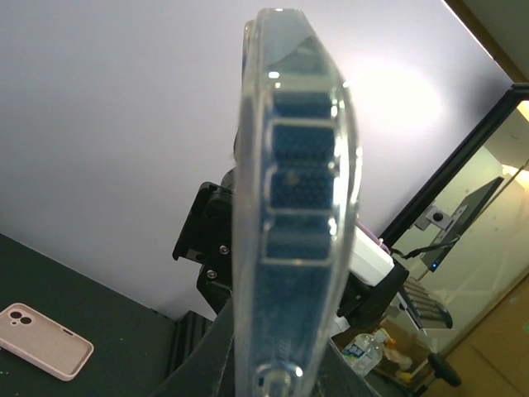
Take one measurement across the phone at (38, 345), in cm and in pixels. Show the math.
Real size ≈ 7.7 cm
Opposite edges: (30, 362), (52, 321)
Size in pixels = √((52 - 30)² + (362 - 321)²) = 47 px
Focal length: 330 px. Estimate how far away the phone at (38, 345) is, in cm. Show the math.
Distance = focal length × real size / size in pixels = 330 × 7.7 / 47 = 54.1 cm
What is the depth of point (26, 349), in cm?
49.0
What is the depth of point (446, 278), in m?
2.993
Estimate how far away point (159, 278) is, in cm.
77.4
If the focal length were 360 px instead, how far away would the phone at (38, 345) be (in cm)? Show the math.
Distance = focal length × real size / size in pixels = 360 × 7.7 / 47 = 59.0 cm
